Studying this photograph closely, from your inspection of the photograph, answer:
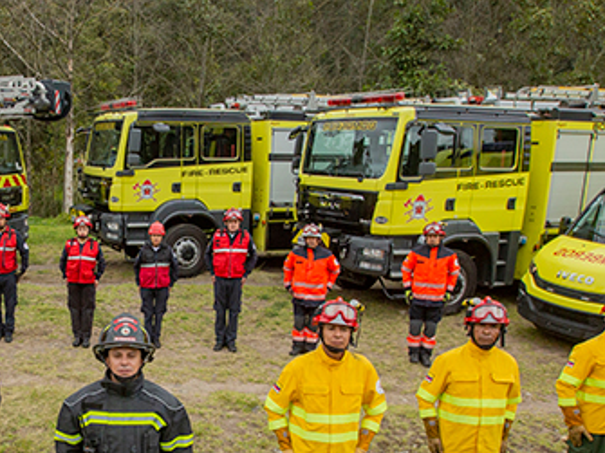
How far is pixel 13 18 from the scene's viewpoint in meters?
18.9

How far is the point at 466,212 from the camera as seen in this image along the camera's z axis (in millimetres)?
10589

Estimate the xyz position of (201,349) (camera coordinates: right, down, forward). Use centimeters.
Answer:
(-120, 146, 825)

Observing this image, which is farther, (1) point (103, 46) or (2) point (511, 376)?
(1) point (103, 46)

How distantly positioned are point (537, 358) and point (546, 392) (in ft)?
3.89

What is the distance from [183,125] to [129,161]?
115 cm

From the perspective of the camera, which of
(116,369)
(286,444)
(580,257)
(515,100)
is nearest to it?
(116,369)

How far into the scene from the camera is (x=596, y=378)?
178 inches

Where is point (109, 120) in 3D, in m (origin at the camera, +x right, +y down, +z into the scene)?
(-3.28, -1.81, 11.79)

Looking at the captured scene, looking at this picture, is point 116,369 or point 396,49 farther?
point 396,49

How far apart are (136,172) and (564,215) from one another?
6.47 metres

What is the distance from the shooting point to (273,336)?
9.09 m

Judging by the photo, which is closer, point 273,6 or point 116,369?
point 116,369

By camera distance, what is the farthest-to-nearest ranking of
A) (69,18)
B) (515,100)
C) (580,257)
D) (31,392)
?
(69,18)
(515,100)
(580,257)
(31,392)

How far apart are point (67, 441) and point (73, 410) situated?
14 centimetres

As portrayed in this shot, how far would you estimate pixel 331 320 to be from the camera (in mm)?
3490

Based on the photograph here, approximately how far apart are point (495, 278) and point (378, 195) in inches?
96.0

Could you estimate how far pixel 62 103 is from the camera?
12.1 m

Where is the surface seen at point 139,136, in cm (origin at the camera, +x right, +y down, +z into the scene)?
(-266, -147, 1141)

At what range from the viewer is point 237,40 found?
24571 mm

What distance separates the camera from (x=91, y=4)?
19.5 meters

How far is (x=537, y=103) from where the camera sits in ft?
41.7

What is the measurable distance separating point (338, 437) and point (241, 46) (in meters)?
22.5
